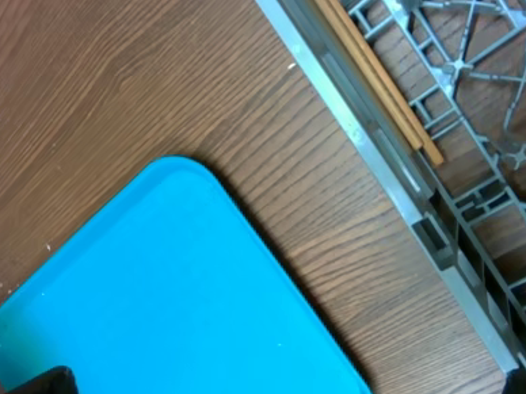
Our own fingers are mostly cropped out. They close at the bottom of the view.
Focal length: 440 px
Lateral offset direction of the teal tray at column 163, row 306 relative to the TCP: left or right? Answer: left
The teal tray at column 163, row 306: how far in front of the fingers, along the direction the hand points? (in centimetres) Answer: 29
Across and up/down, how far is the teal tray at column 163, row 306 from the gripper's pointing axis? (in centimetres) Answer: left: 12 and down: 18
